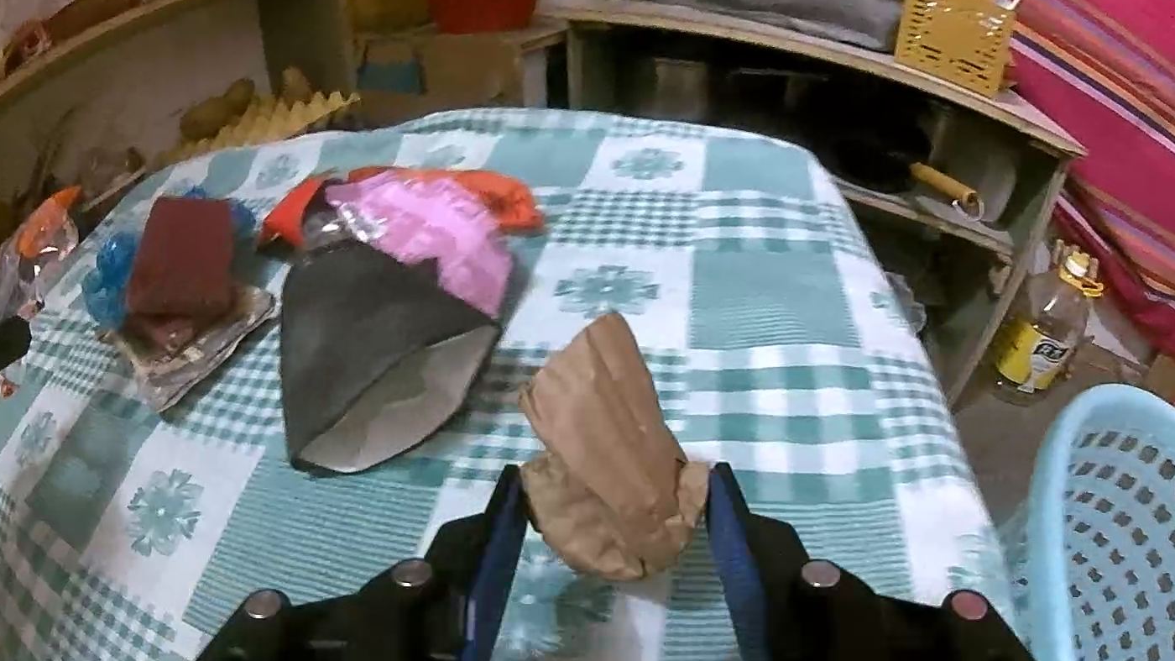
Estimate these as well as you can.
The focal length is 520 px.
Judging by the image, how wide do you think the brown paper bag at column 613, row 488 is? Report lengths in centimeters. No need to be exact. 3
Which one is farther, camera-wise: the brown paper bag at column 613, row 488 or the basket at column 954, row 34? basket
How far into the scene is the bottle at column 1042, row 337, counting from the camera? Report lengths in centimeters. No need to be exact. 74
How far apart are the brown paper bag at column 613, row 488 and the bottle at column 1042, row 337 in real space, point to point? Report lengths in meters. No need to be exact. 1.04
